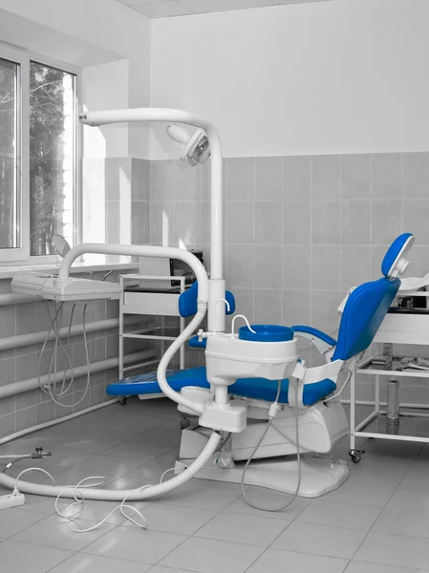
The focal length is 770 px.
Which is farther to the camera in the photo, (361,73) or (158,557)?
(361,73)

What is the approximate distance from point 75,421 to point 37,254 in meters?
1.15

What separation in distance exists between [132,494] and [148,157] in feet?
10.2

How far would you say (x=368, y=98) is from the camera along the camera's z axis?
5066mm

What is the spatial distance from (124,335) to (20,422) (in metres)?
1.01

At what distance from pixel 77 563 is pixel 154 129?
3.73 metres

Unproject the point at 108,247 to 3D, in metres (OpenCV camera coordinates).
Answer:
(-0.48, -0.17, 3.47)

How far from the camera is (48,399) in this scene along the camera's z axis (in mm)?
4691

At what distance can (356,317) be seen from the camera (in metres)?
3.29

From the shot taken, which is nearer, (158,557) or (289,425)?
(158,557)

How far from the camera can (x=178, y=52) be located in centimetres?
557

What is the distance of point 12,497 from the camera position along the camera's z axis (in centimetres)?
324

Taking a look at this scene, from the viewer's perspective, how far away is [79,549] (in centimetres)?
278

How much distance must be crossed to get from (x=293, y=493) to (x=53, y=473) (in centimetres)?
116

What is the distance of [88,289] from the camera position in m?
3.79

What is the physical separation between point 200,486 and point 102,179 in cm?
274

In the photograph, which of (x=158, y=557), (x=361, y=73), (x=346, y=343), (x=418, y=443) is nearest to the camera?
(x=158, y=557)

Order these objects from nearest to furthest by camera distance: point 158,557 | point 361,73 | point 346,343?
1. point 158,557
2. point 346,343
3. point 361,73

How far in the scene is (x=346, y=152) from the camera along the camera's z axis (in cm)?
515

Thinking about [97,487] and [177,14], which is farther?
[177,14]

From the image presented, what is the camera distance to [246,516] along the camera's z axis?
3.14 m

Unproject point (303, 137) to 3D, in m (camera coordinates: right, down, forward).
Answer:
(0.60, -1.01, 5.24)

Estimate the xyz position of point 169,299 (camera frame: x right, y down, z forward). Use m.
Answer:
(-0.29, 0.08, 5.04)
